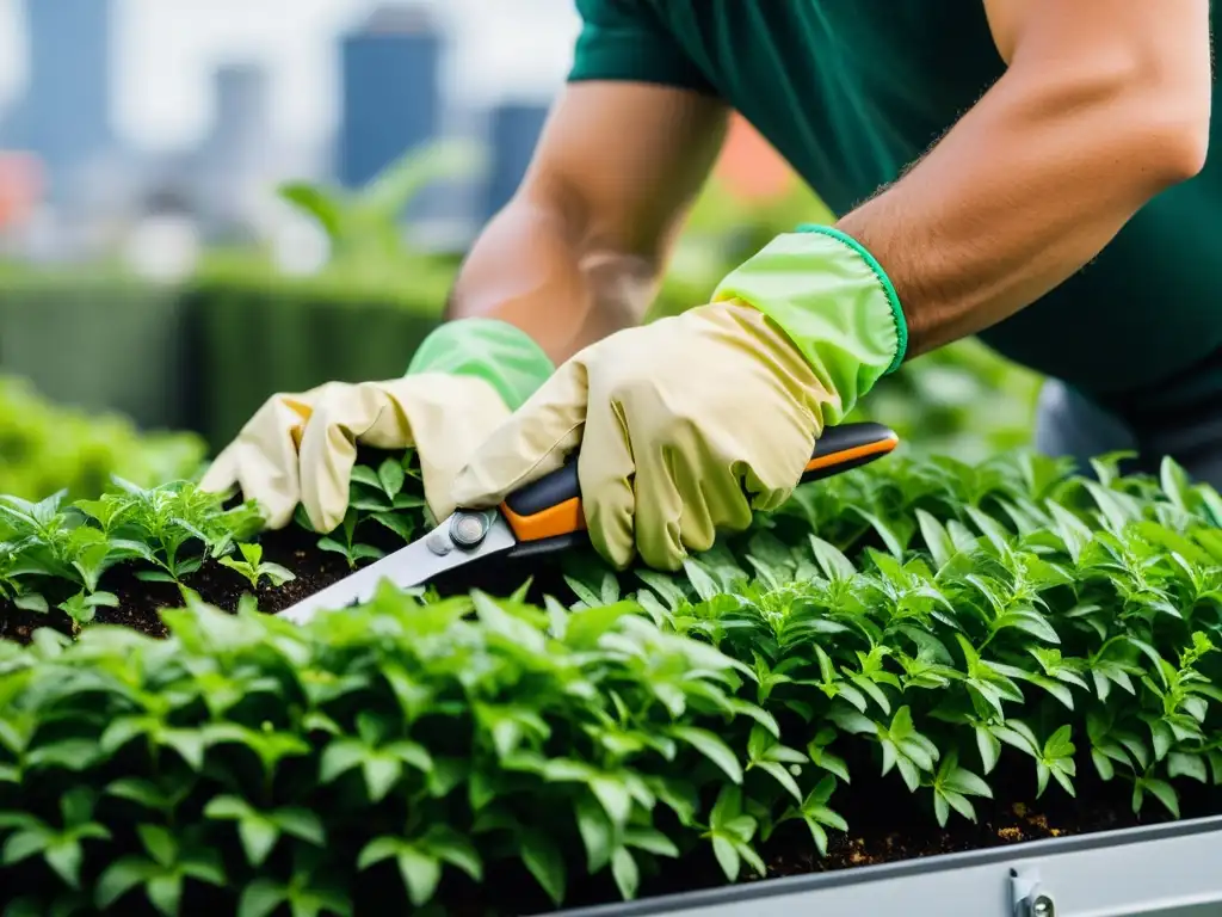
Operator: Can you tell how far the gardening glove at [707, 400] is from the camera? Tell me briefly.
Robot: 773 millimeters from the camera.
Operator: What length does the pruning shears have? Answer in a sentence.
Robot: I'd put the pruning shears at 240 millimeters.
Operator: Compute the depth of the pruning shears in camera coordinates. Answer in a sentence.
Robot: I'd say 775 millimeters.
